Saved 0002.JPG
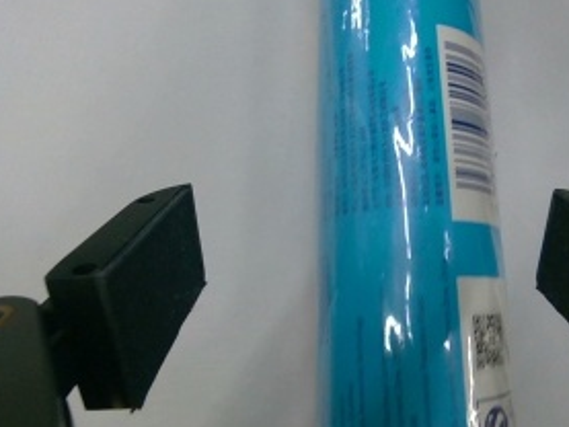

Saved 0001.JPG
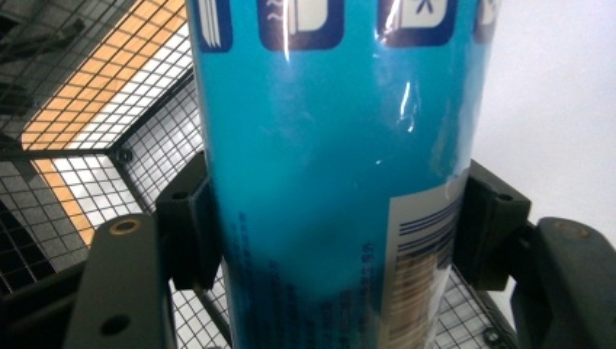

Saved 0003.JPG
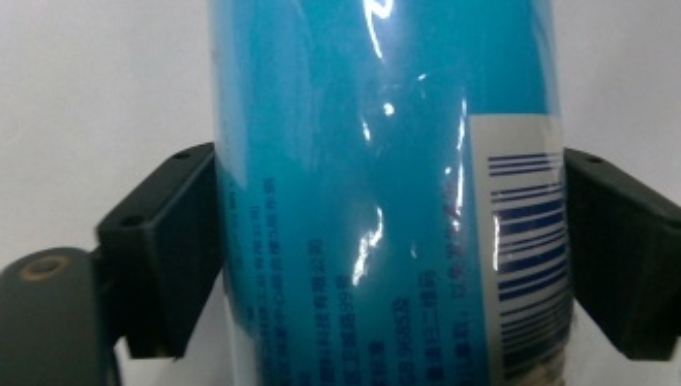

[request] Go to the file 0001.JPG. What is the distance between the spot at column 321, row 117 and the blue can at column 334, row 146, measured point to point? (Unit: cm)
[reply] 0.6 cm.
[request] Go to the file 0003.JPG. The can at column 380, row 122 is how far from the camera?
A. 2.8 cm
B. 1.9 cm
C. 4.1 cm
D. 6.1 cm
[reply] D
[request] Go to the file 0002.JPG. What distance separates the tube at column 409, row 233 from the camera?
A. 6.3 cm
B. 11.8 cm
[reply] B
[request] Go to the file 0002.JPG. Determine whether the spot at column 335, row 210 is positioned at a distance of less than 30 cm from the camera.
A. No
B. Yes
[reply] B
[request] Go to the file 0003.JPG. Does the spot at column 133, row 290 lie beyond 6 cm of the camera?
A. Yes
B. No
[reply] A
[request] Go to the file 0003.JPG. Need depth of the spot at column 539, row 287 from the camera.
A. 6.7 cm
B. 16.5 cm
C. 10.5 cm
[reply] A
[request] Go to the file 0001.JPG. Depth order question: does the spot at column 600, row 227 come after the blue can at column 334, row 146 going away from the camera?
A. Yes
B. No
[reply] A
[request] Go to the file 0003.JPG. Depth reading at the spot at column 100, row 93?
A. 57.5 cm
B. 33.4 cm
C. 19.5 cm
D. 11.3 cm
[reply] D
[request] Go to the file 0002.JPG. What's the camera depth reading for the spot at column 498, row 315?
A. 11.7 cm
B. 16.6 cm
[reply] A
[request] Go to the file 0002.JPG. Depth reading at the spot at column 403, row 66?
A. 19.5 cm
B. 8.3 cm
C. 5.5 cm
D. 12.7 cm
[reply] D
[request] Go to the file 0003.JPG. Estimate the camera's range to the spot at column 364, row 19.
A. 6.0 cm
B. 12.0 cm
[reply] A
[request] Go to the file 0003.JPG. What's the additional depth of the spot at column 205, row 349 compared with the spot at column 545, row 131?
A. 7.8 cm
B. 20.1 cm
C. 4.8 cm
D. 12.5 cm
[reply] C
